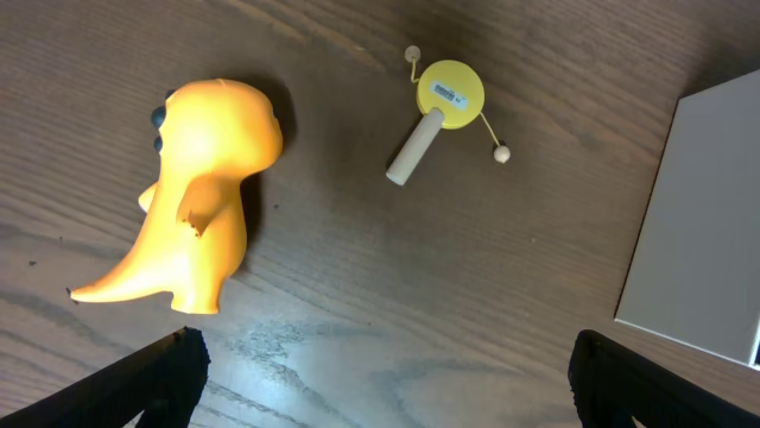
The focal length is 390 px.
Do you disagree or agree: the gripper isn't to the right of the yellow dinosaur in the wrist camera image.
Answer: disagree
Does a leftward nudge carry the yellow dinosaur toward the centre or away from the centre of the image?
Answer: away from the centre
